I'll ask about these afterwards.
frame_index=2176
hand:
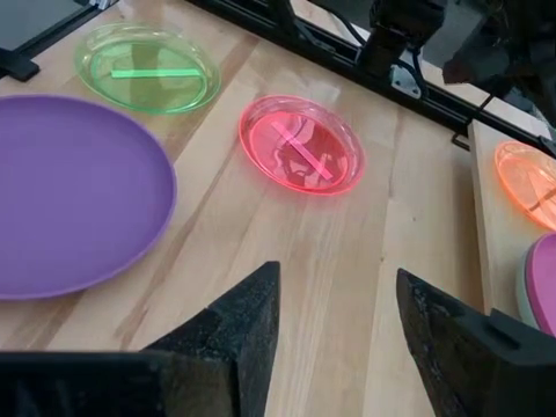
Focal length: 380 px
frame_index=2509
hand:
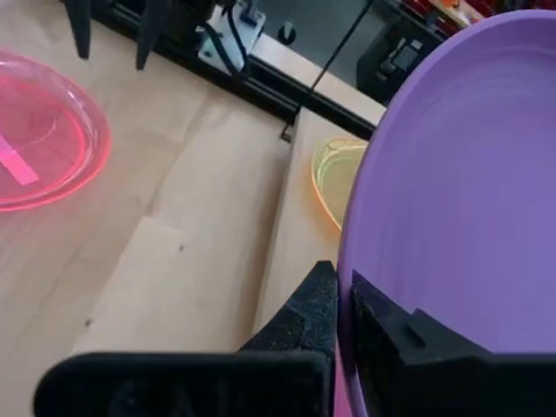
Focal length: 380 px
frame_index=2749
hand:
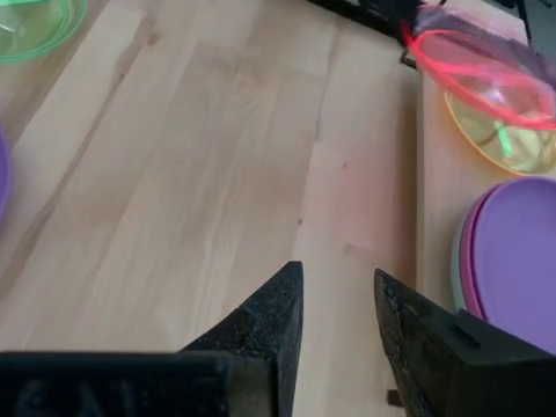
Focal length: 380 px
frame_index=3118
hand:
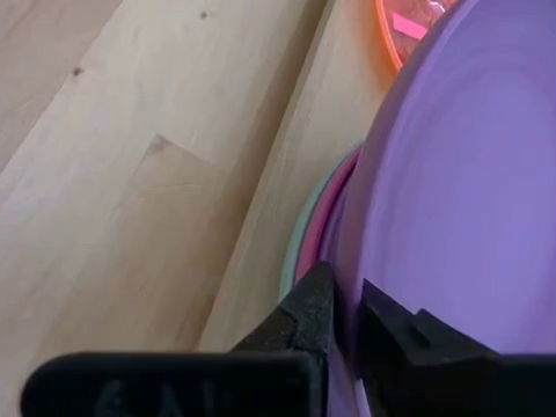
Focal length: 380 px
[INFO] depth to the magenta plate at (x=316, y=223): 14 cm.
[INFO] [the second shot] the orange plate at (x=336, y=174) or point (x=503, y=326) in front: Point (x=503, y=326).
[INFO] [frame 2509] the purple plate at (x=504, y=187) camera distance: 14 cm.
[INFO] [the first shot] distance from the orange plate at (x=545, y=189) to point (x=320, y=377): 40 cm.
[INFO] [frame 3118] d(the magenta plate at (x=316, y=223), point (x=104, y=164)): 11 cm.
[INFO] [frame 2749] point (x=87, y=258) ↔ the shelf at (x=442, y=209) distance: 29 cm.
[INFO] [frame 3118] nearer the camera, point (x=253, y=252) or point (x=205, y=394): Point (x=205, y=394).
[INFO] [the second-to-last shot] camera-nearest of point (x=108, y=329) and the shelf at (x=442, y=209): Point (x=108, y=329).
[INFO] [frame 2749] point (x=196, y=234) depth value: 30 cm.
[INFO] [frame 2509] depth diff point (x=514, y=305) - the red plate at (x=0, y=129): -14 cm.
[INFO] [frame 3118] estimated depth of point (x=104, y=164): 18 cm.
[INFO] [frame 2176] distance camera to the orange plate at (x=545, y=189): 47 cm.
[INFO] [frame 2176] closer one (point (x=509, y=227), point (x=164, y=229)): Point (x=164, y=229).
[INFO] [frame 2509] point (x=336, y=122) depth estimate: 49 cm.
